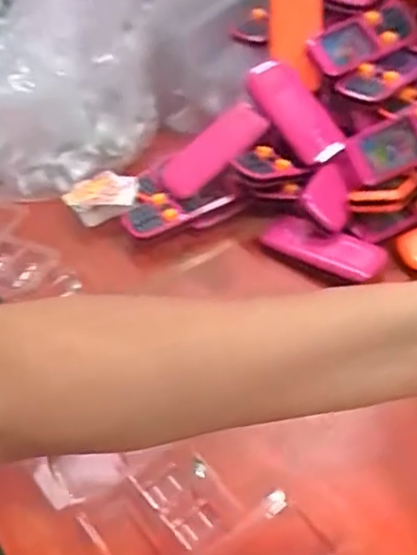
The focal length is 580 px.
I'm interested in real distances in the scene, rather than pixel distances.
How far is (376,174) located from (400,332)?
0.27m

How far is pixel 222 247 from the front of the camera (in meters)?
0.53

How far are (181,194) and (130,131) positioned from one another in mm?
97

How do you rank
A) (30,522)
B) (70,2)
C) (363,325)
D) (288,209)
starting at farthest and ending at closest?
1. (70,2)
2. (288,209)
3. (30,522)
4. (363,325)

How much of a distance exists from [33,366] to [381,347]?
5.96 inches

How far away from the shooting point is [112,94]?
1.851 ft

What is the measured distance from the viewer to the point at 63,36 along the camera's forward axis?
632 mm

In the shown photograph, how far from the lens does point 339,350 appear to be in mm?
252

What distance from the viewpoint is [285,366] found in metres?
0.25

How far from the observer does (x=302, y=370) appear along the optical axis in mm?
255

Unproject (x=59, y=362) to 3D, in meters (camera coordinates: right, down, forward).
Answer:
(-0.064, 0.037, 0.253)

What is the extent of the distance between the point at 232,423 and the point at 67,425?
0.249ft

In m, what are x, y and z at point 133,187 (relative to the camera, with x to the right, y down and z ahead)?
(-0.067, -0.081, 0.542)

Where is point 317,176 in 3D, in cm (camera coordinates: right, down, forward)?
(9.5, -8.7, 50.9)

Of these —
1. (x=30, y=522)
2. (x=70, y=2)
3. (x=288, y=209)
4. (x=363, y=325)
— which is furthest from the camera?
(x=70, y=2)

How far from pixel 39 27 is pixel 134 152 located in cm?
17.3

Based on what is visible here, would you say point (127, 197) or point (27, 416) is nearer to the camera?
point (27, 416)

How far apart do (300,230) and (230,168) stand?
0.08 metres

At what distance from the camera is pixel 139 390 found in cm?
25.7

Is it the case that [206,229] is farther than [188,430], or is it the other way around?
[206,229]

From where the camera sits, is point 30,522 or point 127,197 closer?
point 30,522

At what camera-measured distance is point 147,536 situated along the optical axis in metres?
0.34

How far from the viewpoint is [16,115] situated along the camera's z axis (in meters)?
0.54
